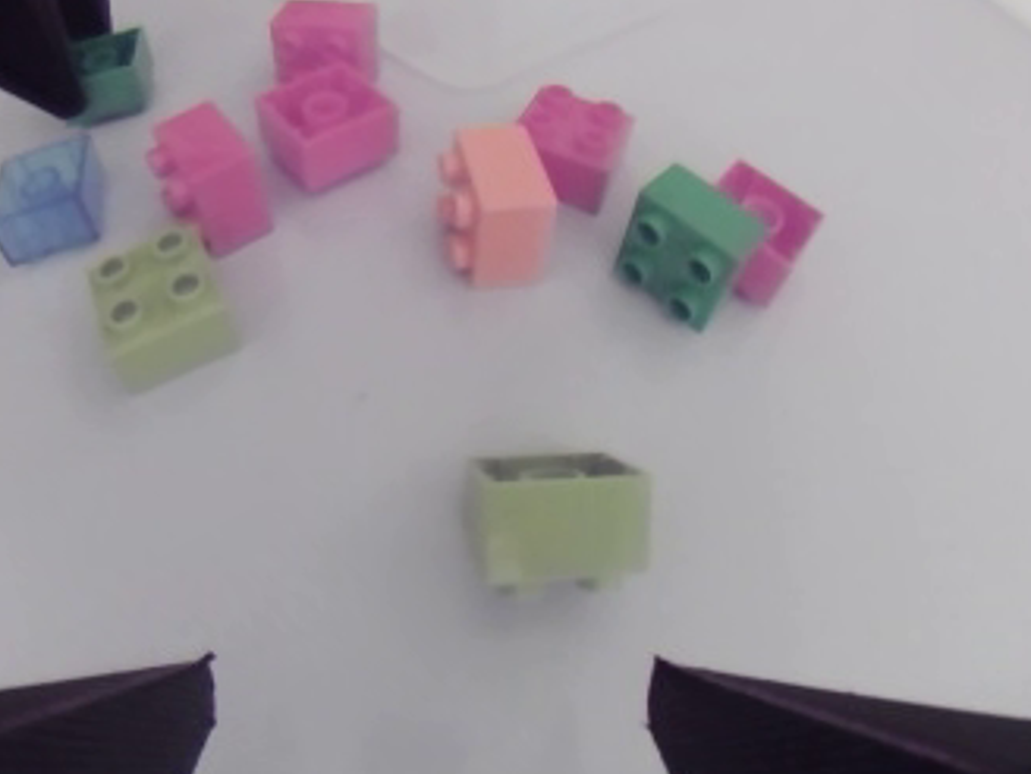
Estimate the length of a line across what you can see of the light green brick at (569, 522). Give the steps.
True size ≈ 3.2 cm
Edge pixels: (473, 522), (649, 522)
Size in the image = 649 − 473 = 176 px
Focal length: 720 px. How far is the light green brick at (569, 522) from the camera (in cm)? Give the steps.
Depth = focal length × true size / size in the image = 720 × 3.2 / 176 = 13.1 cm
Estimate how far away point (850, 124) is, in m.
0.229
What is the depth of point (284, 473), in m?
0.164
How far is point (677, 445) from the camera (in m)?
0.170
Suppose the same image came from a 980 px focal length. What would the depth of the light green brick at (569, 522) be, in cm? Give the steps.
Depth = focal length × true size / size in the image = 980 × 3.2 / 176 = 17.8 cm
